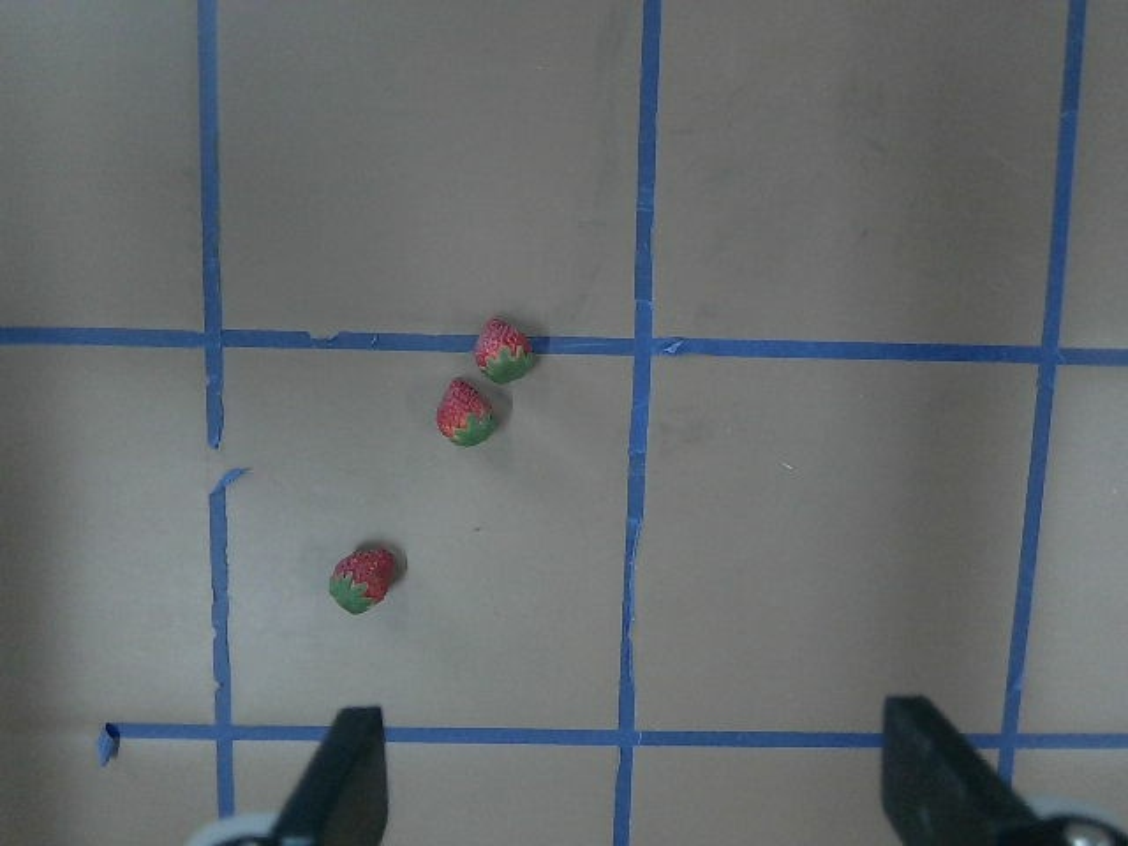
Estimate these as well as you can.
Operator: What gripper opening do I need for the strawberry located at [503, 351] (m)?
Robot: 0.030 meters
Operator: What's the camera's distance to the strawberry located at [503, 351] (m)?
Robot: 0.436 meters
